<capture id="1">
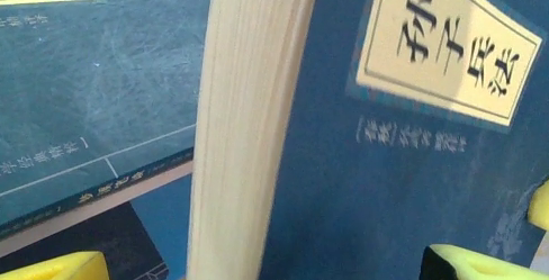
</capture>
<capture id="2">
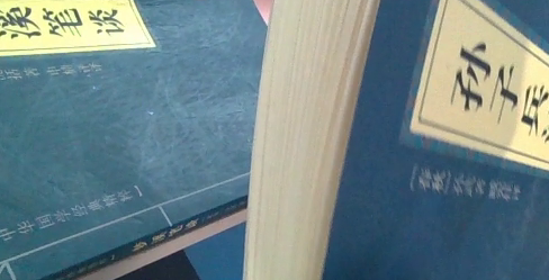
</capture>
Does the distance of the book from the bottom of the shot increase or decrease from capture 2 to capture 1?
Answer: increase
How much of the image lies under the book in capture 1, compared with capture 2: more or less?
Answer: more
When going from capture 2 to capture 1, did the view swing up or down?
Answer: down
